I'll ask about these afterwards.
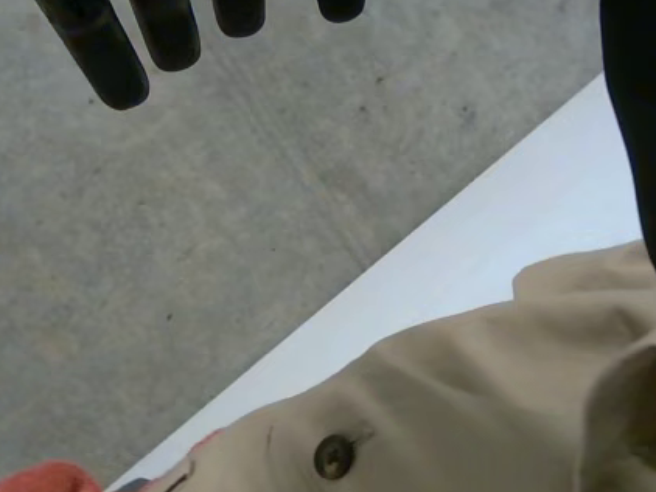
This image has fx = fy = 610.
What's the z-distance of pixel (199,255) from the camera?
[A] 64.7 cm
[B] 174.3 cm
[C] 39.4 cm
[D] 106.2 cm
A
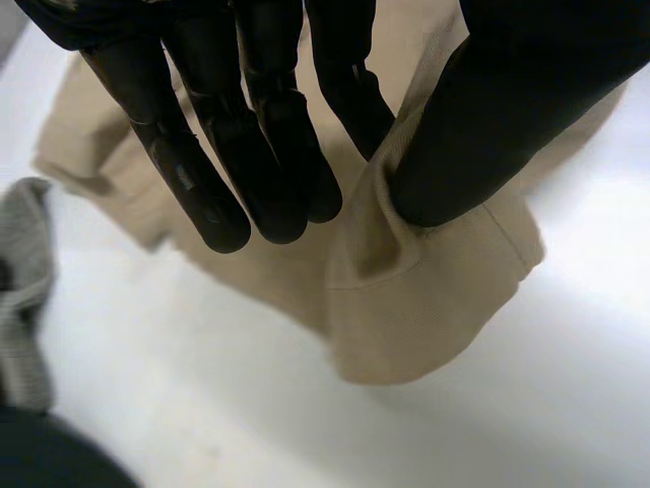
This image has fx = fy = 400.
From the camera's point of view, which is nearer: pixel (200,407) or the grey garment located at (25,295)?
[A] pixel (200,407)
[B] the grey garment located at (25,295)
A
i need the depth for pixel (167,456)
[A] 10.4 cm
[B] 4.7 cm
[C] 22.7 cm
C
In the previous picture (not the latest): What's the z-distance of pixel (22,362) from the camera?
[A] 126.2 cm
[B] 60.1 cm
B
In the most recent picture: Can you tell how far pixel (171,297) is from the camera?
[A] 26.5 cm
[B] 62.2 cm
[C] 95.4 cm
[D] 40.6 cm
A
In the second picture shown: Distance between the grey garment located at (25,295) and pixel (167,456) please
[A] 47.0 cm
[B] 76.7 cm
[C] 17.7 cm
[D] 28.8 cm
C
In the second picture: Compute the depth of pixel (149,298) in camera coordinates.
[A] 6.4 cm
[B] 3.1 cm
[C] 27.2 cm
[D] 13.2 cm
C
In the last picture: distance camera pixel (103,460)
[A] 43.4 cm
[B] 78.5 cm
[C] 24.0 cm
C
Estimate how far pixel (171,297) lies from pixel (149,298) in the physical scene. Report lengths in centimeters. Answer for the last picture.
1.9 cm.
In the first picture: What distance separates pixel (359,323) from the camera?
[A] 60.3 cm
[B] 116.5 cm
A
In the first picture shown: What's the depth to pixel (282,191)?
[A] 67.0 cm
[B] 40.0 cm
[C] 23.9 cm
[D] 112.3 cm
A
